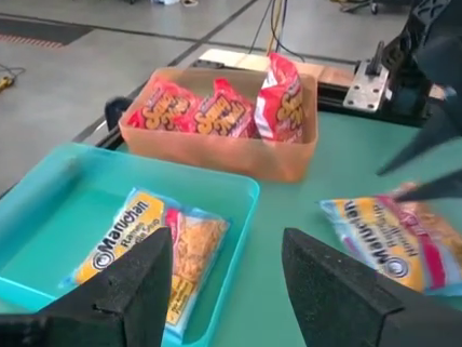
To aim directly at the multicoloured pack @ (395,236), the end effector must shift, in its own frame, down.
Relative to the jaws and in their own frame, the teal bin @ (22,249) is 0.207 m left, 0.150 m down and 0.246 m forward.
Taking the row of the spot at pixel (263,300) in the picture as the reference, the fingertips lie above it.
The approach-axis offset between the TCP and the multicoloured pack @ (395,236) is 0.200 m.
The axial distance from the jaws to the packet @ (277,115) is 0.326 m.
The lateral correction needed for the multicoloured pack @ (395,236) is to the right.
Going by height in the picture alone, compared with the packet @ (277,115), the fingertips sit lower.
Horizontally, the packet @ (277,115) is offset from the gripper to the right.
